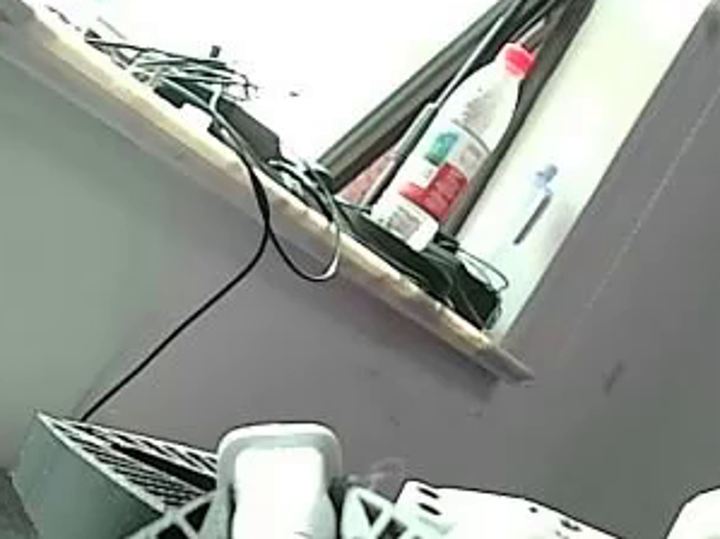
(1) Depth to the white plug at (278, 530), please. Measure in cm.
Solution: Around 11.8 centimeters
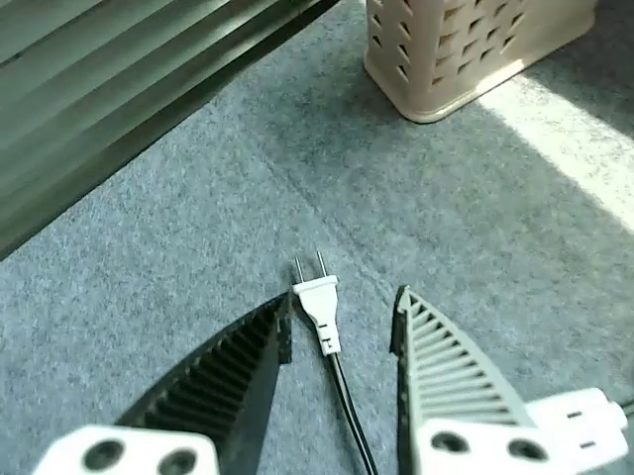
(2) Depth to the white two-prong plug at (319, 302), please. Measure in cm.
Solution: Around 22.8 centimeters
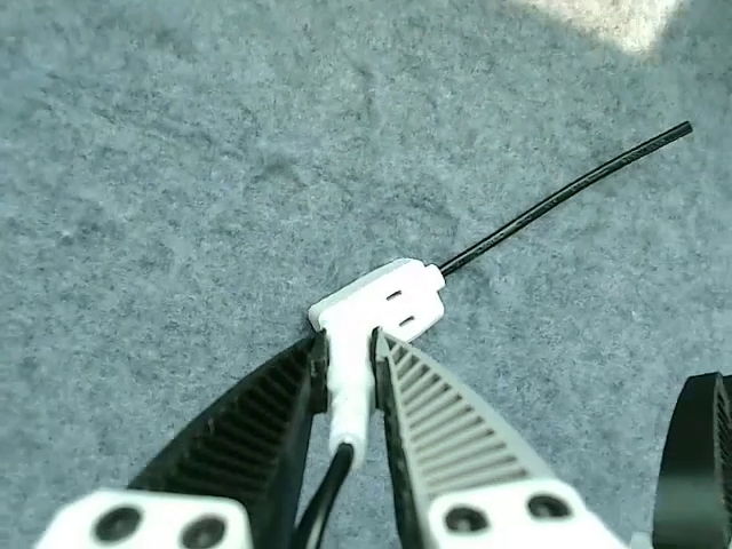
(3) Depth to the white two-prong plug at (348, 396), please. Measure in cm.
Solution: Around 12.3 centimeters
